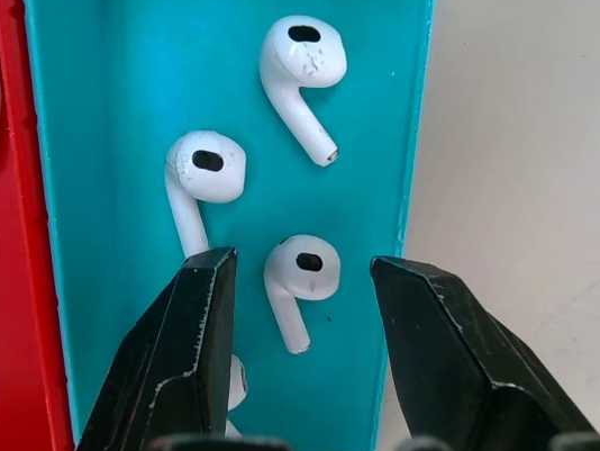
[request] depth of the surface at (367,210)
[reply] ~0.11 m
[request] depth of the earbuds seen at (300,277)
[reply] ~0.10 m
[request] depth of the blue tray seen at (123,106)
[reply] ~0.10 m
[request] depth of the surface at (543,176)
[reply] ~0.11 m
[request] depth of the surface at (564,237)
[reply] ~0.12 m
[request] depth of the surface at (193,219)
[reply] ~0.10 m
